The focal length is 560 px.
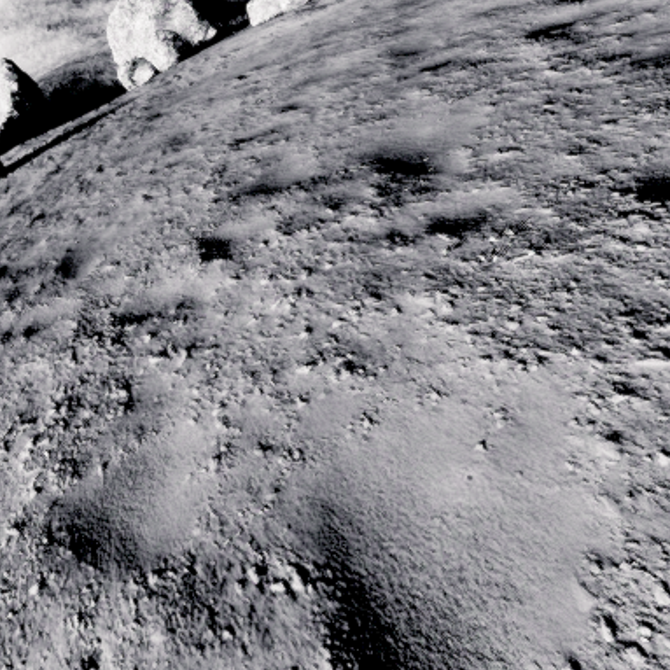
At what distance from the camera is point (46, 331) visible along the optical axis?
5197 millimetres

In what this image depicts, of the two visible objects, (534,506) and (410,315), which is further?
(410,315)

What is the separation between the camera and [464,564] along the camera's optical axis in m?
2.31

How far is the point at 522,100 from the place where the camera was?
539 centimetres

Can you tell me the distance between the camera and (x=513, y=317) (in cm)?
323

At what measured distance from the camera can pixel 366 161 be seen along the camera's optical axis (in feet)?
18.3

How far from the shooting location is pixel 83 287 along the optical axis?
18.8ft

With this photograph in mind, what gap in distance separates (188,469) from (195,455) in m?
0.09

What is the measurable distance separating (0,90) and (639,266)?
38407 mm

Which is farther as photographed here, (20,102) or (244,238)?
(20,102)

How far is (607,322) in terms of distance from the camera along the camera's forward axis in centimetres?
299

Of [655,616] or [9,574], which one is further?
[9,574]

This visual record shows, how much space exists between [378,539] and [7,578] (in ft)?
6.67

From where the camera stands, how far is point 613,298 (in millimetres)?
3102

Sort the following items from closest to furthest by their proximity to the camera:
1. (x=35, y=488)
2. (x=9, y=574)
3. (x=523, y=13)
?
(x=9, y=574) < (x=35, y=488) < (x=523, y=13)

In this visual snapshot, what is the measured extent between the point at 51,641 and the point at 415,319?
2.50 m

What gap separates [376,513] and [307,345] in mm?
1320

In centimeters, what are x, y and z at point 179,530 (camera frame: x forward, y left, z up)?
(284, 79, -96)

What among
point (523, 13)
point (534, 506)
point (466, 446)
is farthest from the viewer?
point (523, 13)

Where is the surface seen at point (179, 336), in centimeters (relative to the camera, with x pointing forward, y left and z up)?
(424, 122, 0)

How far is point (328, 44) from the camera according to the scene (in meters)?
11.1

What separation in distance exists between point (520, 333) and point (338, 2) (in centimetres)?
1665

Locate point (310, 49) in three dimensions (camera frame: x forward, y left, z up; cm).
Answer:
(1147, 55, 617)
